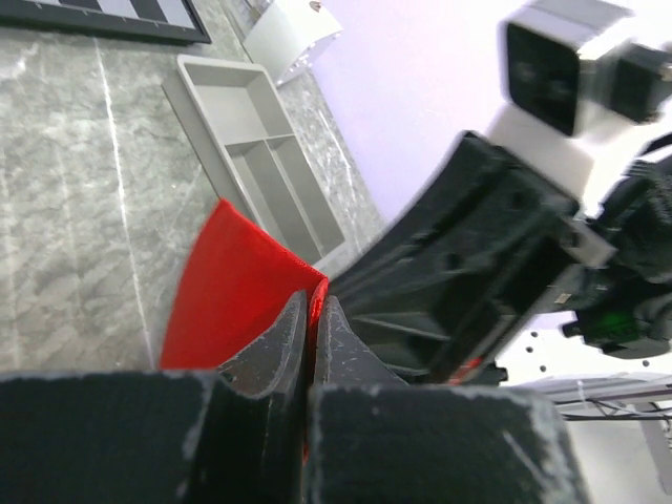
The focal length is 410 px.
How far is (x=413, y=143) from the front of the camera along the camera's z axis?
678 mm

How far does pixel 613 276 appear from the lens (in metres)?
0.233

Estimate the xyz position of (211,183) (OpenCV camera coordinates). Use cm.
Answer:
(-11.8, -6.8, 39.3)

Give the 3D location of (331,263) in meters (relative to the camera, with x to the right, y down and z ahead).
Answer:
(-0.004, 0.011, 0.525)

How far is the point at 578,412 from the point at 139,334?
0.695m

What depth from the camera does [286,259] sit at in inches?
6.51

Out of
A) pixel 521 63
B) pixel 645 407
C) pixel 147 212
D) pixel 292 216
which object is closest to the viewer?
pixel 521 63

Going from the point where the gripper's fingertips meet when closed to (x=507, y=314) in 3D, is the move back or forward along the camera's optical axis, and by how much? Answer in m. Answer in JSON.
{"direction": "forward", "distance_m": 0.023}

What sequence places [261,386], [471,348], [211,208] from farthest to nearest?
[211,208] > [471,348] > [261,386]

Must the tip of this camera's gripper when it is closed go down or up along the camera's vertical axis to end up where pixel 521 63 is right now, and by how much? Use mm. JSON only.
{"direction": "up", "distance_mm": 93}

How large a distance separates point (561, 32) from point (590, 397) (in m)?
0.699

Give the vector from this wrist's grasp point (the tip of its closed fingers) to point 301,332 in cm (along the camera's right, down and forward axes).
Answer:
(-0.3, 0.2, -4.3)

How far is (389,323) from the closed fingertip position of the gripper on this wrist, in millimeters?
43

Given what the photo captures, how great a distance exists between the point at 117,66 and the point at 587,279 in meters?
0.385

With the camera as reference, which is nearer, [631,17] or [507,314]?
[631,17]

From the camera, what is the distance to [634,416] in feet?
2.063

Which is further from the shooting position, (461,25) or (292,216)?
(461,25)

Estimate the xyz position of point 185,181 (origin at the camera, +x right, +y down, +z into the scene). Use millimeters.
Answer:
(-134, -66, 368)

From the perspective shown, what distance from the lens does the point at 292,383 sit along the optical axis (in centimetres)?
7.5

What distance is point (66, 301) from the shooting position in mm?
254

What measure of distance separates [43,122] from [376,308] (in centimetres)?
26.8

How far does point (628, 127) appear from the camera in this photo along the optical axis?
0.498 feet

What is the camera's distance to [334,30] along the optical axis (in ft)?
1.703

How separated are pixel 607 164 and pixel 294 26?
41.8cm

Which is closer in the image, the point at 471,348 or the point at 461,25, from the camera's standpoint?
the point at 471,348

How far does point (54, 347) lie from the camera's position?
0.241 metres

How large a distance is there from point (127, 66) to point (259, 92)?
161 mm
